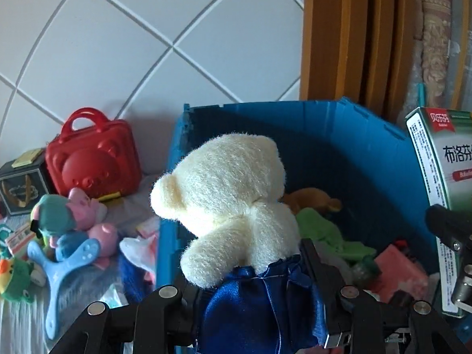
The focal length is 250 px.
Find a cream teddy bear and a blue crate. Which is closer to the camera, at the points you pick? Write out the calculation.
Cream teddy bear: pixel (225, 191), depth ≈ 8.7 cm
Blue crate: pixel (334, 147), depth ≈ 63.0 cm
Compare the depths: 8.7 < 63.0
Closer: cream teddy bear
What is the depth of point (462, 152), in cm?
13.0
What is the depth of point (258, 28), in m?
0.727
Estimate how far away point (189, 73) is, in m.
0.735
